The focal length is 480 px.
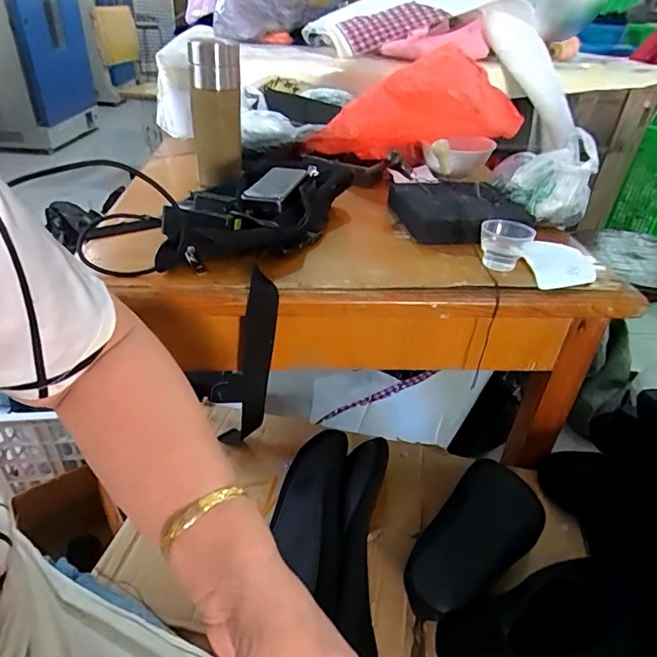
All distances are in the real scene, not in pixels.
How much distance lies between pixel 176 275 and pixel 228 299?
6.2 cm

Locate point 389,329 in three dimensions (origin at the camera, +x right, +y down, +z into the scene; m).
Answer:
(0.065, 0.001, 0.528)

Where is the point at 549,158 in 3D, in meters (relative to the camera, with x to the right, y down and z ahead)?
(0.286, -0.220, 0.642)

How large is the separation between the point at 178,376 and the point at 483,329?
0.341 metres

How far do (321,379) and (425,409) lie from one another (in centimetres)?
28.5

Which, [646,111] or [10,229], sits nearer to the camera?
[10,229]

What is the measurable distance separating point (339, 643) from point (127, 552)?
361mm

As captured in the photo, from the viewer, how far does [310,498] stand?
1.876 ft

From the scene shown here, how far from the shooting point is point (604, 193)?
1208 millimetres

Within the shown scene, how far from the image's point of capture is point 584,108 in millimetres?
1053

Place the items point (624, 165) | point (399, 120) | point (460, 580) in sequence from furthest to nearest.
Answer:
point (624, 165), point (399, 120), point (460, 580)

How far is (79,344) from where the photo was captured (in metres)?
0.290

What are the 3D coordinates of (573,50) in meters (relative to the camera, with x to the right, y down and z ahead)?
(0.551, -0.628, 1.125)

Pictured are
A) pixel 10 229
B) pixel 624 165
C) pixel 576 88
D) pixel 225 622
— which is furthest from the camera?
pixel 624 165

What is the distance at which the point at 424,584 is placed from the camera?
47.3 cm

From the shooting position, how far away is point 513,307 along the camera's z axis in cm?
52.3

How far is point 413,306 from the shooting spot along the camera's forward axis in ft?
1.669

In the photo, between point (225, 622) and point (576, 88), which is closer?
point (225, 622)

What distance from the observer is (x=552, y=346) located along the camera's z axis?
567mm

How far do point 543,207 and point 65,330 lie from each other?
22.89 inches

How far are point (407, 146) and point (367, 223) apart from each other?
240mm

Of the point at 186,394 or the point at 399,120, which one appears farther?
the point at 399,120

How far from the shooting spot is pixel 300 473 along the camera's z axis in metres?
0.583
